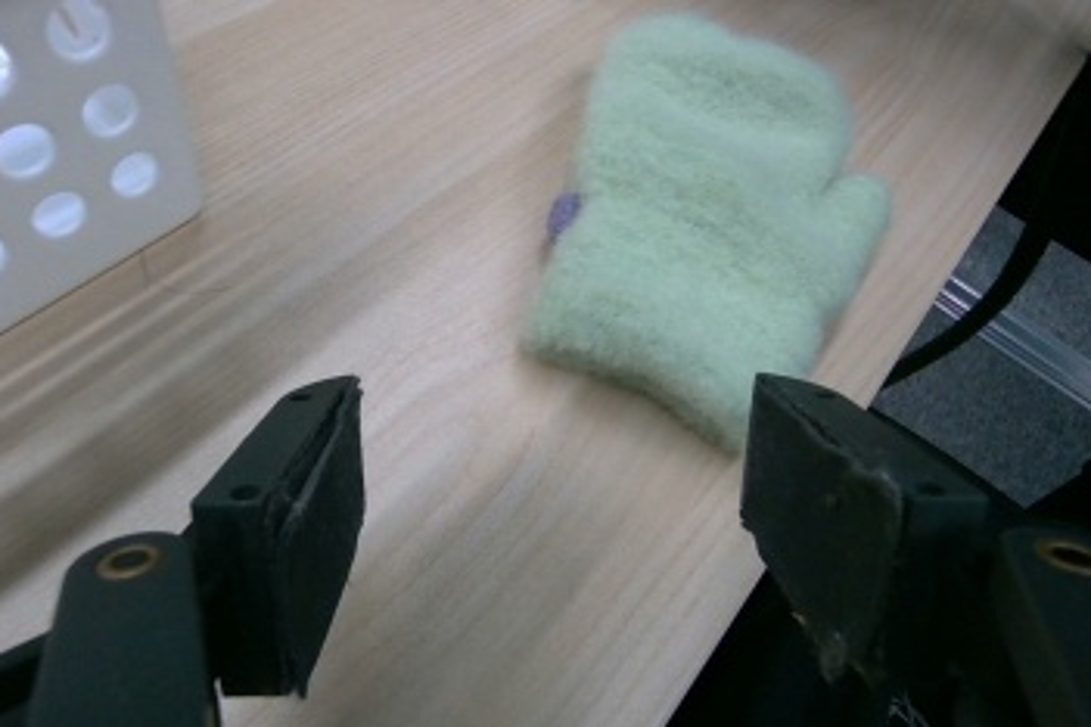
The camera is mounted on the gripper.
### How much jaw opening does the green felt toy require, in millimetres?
70 mm.

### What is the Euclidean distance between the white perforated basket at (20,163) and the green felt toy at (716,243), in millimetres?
131 mm.

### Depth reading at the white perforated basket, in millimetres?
105 mm.

